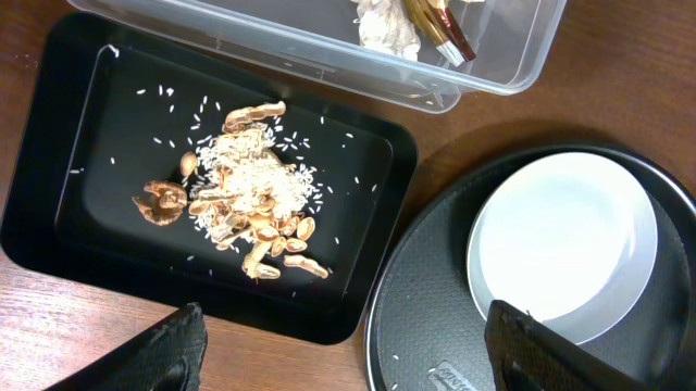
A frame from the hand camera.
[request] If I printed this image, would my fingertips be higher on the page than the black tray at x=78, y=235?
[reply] no
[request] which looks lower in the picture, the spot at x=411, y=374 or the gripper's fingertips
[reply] the spot at x=411, y=374
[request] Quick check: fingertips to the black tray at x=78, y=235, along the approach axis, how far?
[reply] ~175 mm
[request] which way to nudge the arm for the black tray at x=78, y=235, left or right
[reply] left
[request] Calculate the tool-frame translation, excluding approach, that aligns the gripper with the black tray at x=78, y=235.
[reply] left 224 mm / down 84 mm
